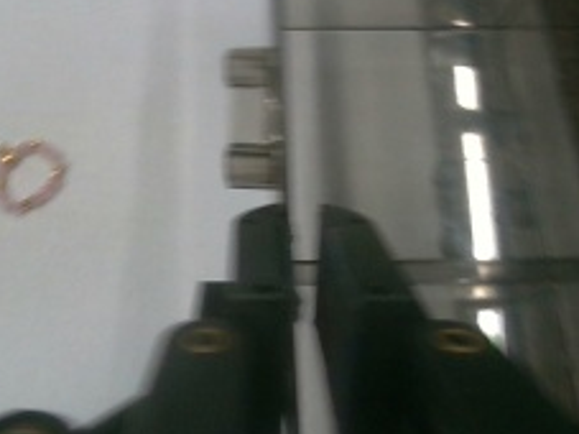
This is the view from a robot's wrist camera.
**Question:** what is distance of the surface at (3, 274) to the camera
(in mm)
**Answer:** 187 mm

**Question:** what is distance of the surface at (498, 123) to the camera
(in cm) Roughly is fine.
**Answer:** 23 cm

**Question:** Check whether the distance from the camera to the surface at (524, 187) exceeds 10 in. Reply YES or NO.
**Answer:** NO

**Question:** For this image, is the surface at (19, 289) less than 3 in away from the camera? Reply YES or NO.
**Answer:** NO

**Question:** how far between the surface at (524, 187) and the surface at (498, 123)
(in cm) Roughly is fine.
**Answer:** 3 cm

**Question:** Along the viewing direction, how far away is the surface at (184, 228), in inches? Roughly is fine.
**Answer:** 8 in

